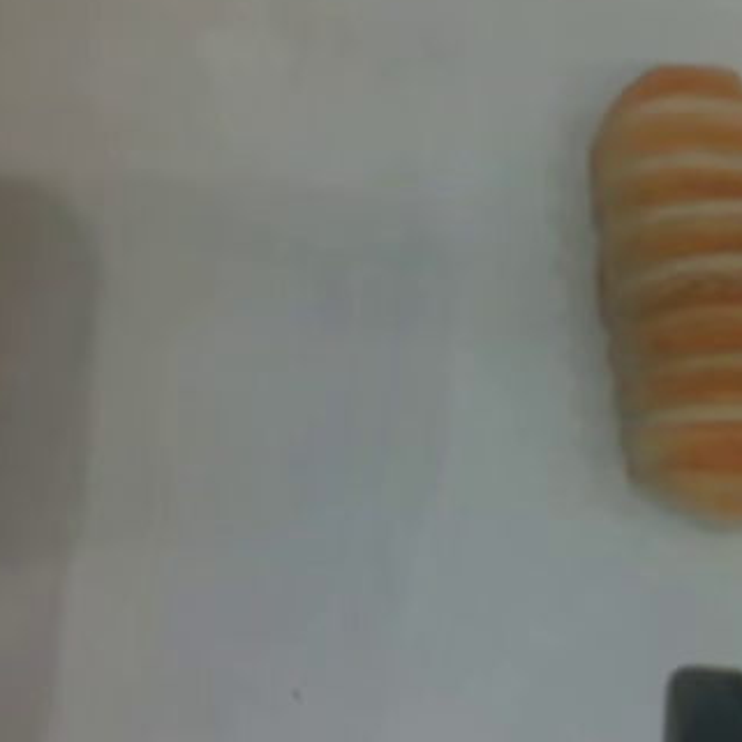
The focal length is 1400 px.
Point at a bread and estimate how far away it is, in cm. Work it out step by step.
Location: (710, 283)
Endpoints: (673, 66), (741, 521)
Span in the image = sqrt((741 - 673)^2 + (521 - 66)^2) = 460 px
Physical span: about 14.6 cm
Distance = focal length * physical span / span in the image = 1400 * 14.6 / 460 = 44.4 cm
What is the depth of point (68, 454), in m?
0.427
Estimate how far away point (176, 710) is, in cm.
40.3
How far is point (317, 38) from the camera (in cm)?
48.0
